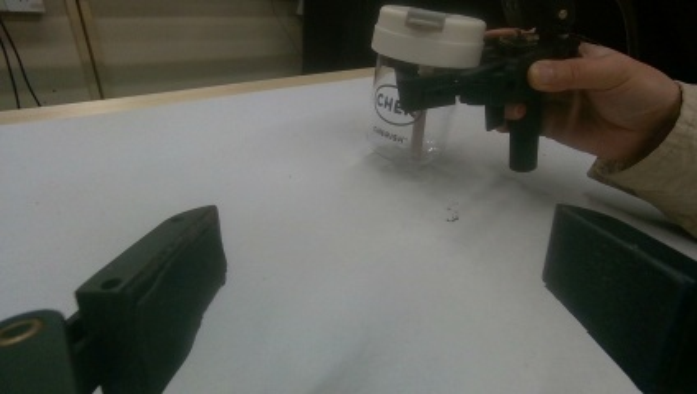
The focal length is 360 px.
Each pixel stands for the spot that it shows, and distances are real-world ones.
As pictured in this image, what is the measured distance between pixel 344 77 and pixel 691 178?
50.0 cm

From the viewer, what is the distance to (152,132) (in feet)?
1.071

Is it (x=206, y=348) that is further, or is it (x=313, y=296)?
(x=313, y=296)

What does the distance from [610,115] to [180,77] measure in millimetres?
1594

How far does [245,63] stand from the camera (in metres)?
1.689

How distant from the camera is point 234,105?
0.403 metres

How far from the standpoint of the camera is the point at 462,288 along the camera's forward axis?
0.210 metres

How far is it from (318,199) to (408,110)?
9.2 centimetres

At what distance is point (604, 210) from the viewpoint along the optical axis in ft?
1.008

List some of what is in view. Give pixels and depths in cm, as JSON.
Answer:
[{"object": "jar", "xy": [415, 123], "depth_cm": 27.9}]

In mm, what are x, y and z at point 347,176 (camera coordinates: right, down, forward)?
(-1, -18, 302)

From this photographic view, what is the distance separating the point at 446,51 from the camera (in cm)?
23.8

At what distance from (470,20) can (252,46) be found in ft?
5.349

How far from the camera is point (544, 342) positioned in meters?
0.184

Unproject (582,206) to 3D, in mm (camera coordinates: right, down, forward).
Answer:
(205, 8, 310)

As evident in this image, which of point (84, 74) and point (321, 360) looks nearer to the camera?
point (321, 360)

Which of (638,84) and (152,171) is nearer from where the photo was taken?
(638,84)

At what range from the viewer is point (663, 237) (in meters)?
0.282
